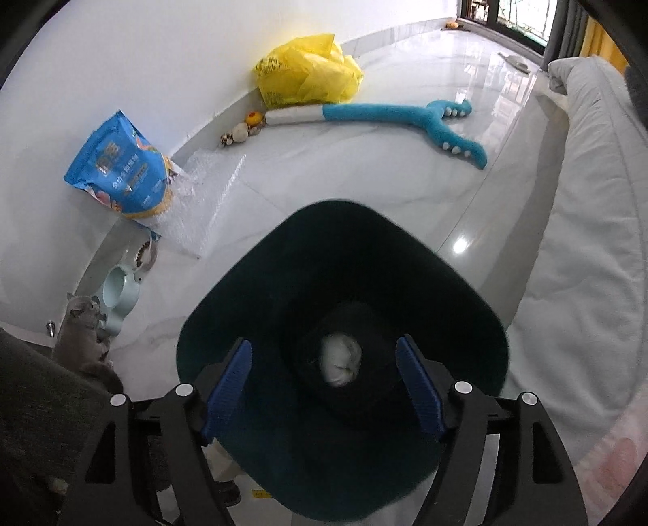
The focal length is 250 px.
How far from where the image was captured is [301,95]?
0.576 meters

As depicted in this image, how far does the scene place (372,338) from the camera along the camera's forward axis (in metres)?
0.381

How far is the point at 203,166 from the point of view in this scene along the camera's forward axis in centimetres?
59.9

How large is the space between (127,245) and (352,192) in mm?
696

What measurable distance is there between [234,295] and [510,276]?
504mm

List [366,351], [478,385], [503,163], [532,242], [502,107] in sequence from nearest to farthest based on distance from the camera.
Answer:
[478,385] < [366,351] < [532,242] < [503,163] < [502,107]

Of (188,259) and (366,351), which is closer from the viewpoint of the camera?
(366,351)

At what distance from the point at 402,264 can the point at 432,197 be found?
368 millimetres

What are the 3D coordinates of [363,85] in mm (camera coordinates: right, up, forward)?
(136, 632, 660)

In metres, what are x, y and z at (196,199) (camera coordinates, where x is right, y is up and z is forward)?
(-0.333, 0.193, 0.574)

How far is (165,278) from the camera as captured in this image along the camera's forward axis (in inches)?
21.44

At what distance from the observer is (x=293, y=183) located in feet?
1.828

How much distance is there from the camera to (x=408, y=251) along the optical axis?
18.5 cm

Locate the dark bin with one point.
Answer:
(465, 307)

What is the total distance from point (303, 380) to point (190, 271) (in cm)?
37.1

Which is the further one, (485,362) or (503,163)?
(503,163)

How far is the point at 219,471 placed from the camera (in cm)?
36.1

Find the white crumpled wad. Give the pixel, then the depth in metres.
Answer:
(340, 357), 0.383 metres

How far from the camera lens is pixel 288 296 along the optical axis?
0.292 meters
